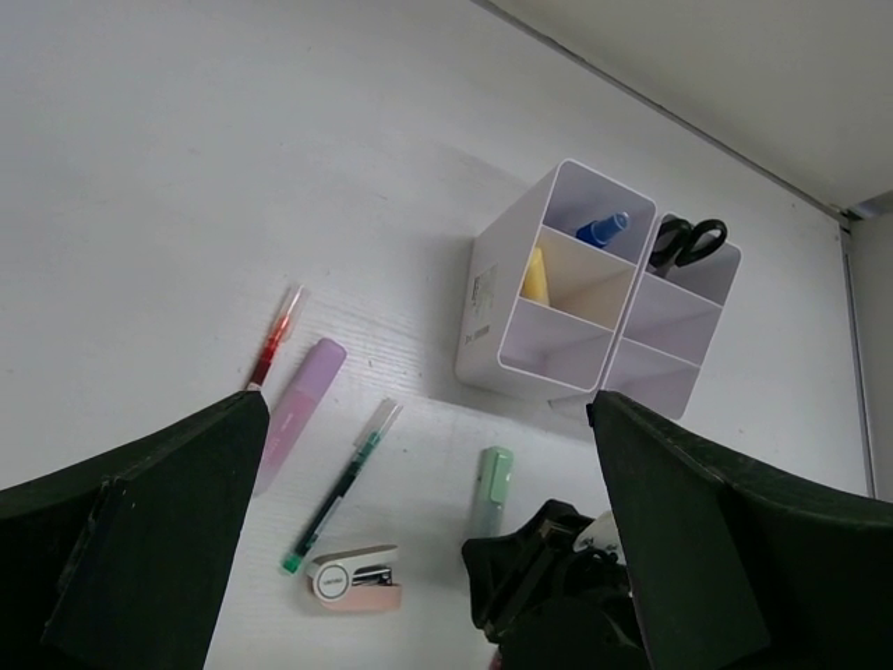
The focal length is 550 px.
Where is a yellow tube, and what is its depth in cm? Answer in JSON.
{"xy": [535, 289], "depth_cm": 42.3}
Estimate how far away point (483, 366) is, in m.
0.42
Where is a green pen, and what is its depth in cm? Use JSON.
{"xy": [497, 461], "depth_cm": 45.4}
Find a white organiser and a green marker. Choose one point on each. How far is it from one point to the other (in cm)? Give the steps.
White organiser: at (553, 356), depth ≈ 49.1 cm
Green marker: at (385, 415), depth ≈ 42.5 cm
Difference across the image ≈ 14.9 cm
Depth difference = 49.1 − 42.5 = 6.6 cm
Total distance = √(difference across the image² + depth difference²) = √(14.9² + 6.6²) = 16.3 cm
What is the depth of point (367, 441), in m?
0.41
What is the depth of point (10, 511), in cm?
7.0
